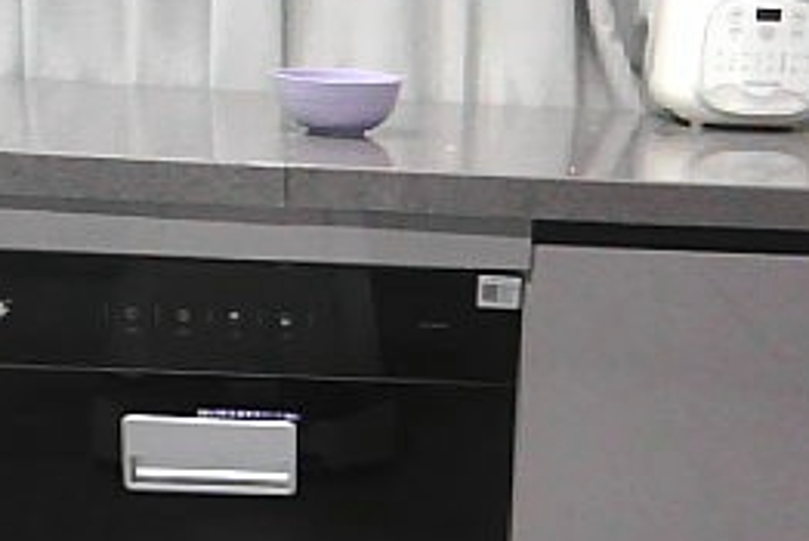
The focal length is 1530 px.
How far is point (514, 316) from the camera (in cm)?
143.9
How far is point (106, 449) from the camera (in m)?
1.465
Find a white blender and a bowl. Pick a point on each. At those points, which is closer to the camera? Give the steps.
White blender: pixel (736, 57), depth ≈ 175.9 cm
Bowl: pixel (331, 100), depth ≈ 152.4 cm
Depths: 152.4 < 175.9
Closer to the camera: bowl
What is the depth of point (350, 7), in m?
1.940
